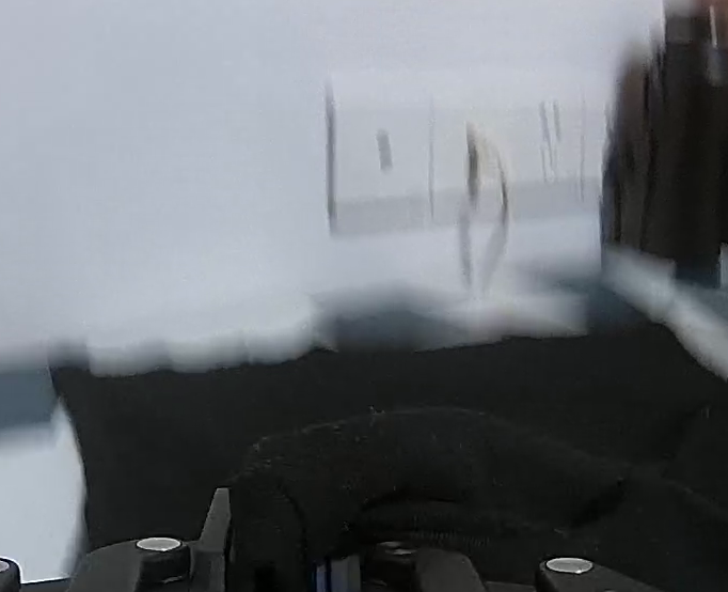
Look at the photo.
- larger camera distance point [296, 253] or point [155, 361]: point [296, 253]
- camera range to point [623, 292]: 62.9 cm
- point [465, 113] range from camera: 56.2 cm
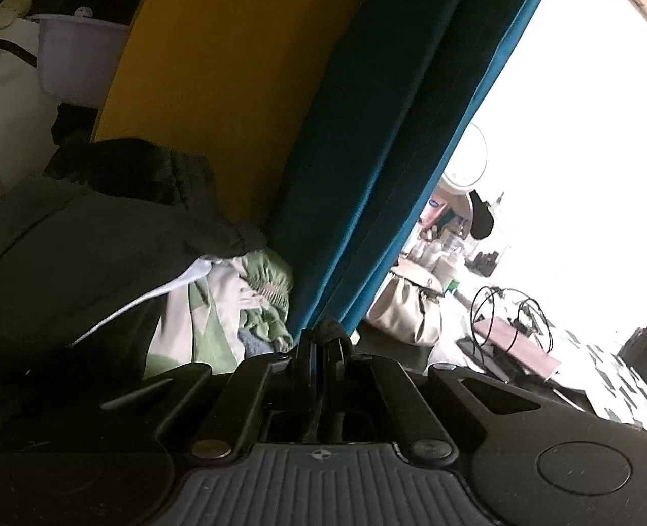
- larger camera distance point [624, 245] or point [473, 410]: point [624, 245]
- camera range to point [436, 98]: 30.1 cm
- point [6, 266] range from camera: 18.5 cm
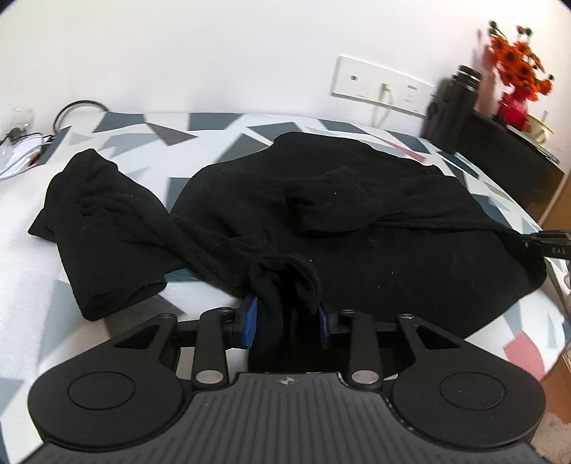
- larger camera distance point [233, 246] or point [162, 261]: point [233, 246]
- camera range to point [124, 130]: 33.3 cm
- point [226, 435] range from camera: 3.7 cm
